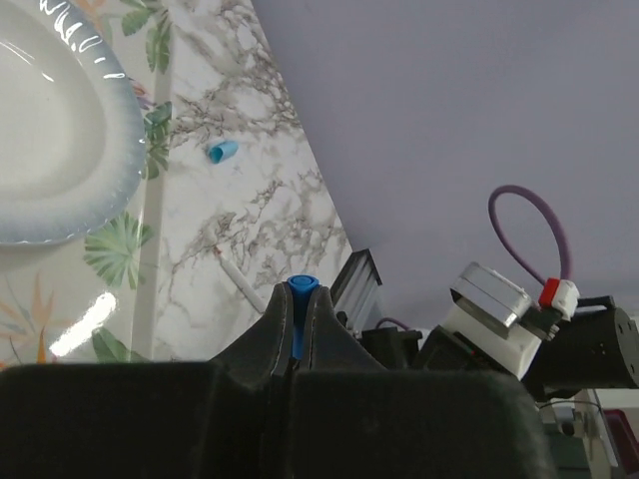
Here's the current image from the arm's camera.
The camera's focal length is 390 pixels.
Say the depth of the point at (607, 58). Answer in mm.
Approx. 605 mm.
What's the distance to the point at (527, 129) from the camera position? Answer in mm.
Approx. 681 mm.
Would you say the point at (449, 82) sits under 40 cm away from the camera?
Nope.
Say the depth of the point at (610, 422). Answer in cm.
Approx. 233 cm.
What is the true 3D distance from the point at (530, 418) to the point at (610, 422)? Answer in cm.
Approx. 306 cm.
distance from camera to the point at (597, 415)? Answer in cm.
Approx. 74 cm.
